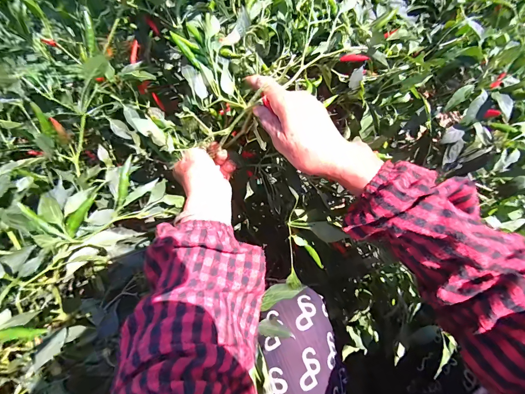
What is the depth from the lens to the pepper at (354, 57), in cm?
38.3
